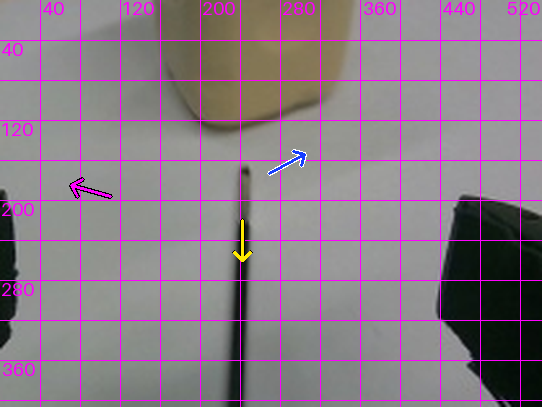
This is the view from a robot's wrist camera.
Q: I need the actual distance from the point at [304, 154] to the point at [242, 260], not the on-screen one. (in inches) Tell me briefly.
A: Around 2.8 in, point to point.
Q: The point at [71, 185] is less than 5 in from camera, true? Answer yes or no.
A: No
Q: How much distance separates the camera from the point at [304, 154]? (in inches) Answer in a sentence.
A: It's 11.3 in away.
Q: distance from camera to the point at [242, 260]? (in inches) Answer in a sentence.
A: That's 9.8 in.
